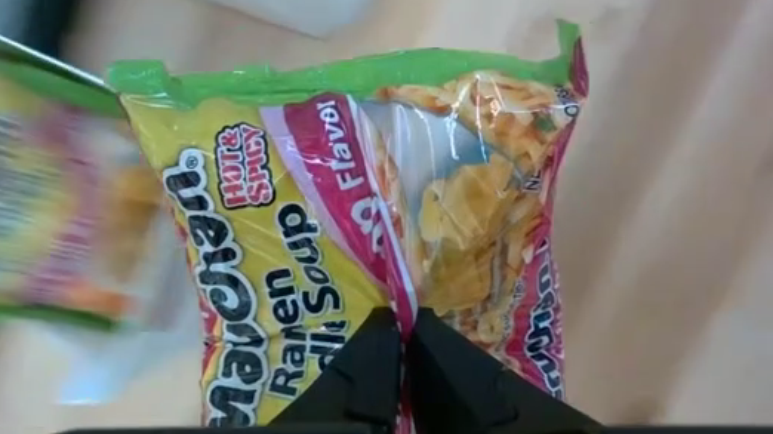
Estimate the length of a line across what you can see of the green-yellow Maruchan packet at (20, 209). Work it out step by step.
Actual size ≈ 13.3 cm
Edges: (14, 315), (31, 52)
Size in pixels = √((31 − 14)² + (315 − 52)²) = 264 px
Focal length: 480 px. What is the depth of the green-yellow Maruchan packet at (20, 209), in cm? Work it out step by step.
Distance = focal length × actual size / size in pixels = 480 × 13.3 / 264 = 24.2 cm
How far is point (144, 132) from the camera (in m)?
0.111
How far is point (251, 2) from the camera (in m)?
0.248
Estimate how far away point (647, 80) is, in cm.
21.5
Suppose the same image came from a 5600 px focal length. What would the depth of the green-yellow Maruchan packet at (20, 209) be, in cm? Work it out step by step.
Distance = focal length × actual size / size in pixels = 5600 × 13.3 / 264 = 282.1 cm
